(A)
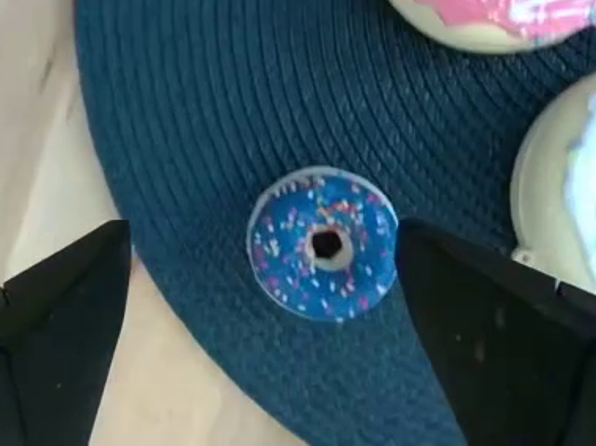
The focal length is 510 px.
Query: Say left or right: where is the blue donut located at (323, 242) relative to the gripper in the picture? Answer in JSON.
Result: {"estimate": "right"}
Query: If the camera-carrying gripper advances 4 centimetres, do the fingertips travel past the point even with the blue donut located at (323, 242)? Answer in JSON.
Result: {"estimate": false}
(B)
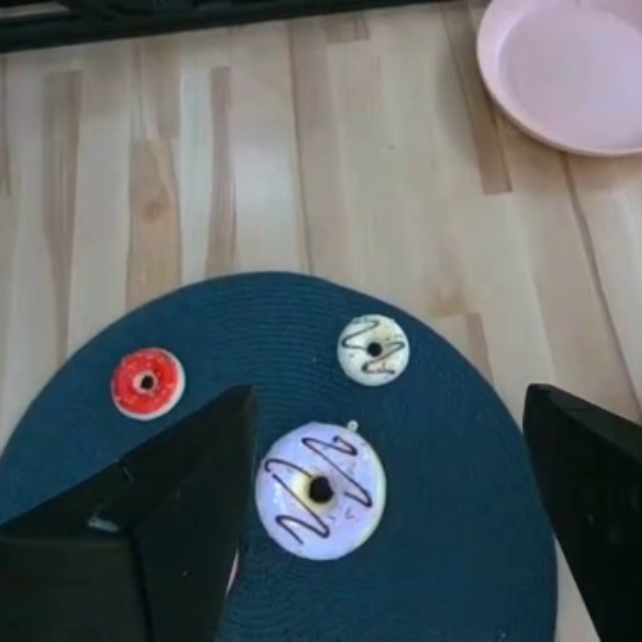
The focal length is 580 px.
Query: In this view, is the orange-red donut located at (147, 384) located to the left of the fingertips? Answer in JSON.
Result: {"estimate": true}
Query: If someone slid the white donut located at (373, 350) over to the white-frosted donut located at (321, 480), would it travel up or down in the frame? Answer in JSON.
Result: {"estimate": "down"}
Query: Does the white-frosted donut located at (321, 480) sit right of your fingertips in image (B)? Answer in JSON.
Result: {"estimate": false}
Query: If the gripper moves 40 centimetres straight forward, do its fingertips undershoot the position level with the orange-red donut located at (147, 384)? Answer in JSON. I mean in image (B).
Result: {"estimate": false}
